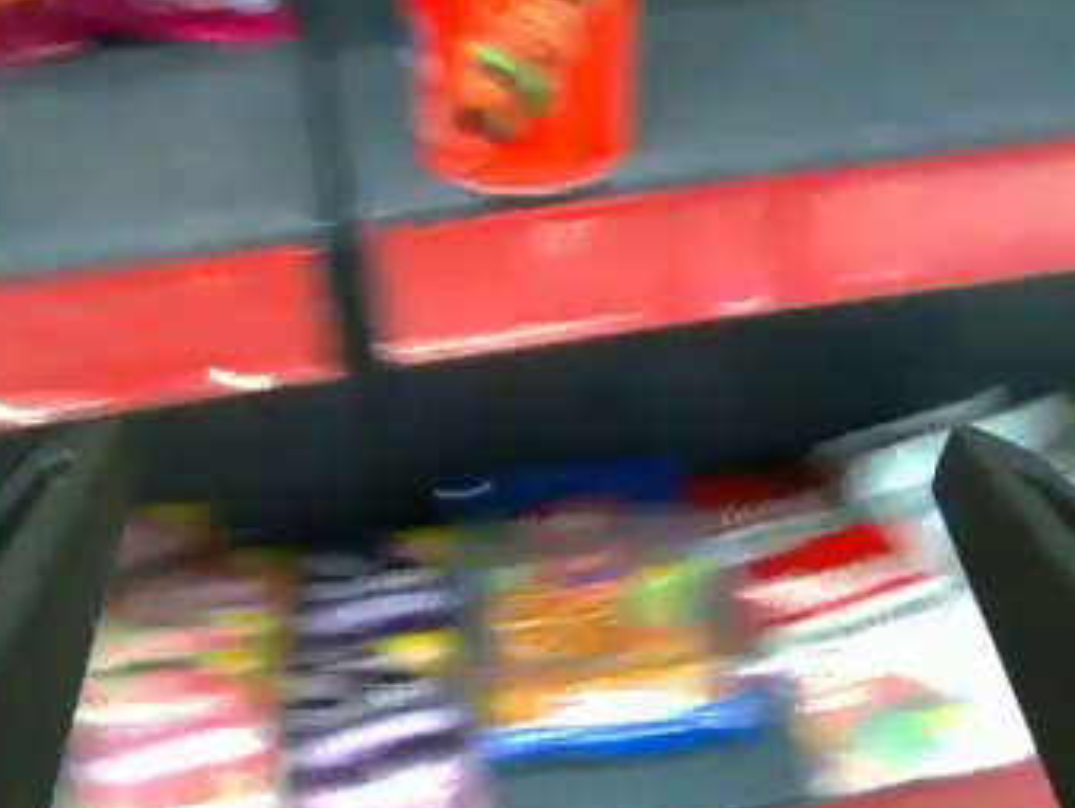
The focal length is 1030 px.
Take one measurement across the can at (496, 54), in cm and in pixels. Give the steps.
Physical size ≈ 6.2 cm
Endpoints: (415, 54), (631, 54)
Size in the image = 631 - 415 = 216 px
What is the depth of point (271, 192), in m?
0.318
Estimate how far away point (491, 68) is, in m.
0.285
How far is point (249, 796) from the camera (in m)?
0.612
